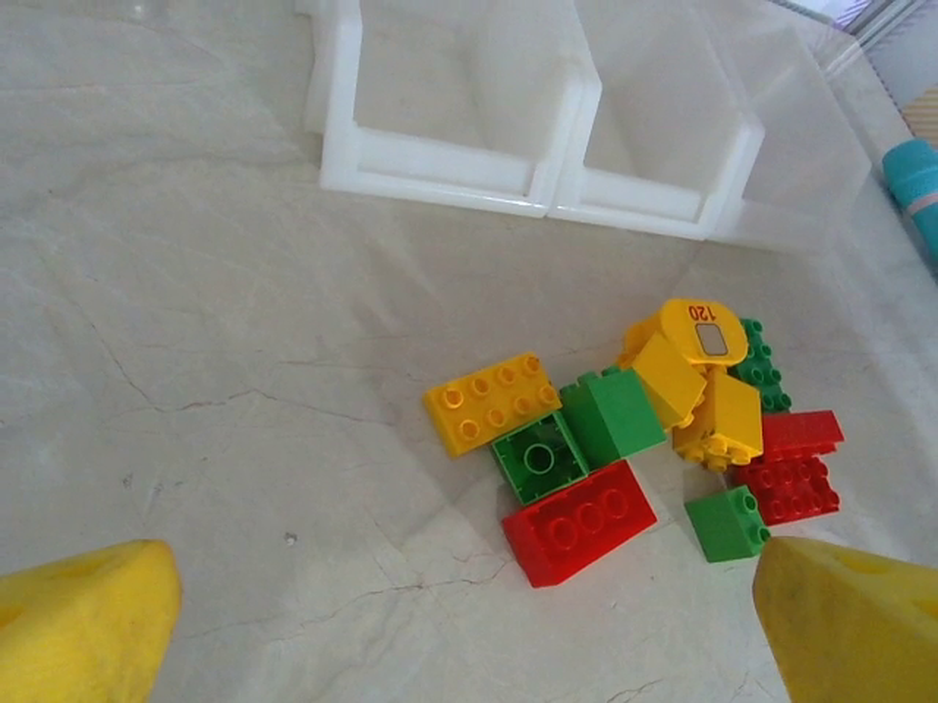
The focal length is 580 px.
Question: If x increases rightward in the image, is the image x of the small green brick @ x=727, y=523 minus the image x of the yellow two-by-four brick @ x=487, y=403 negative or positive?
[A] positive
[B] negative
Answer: [A]

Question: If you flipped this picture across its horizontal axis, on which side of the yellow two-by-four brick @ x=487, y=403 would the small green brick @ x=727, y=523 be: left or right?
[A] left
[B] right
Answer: [B]

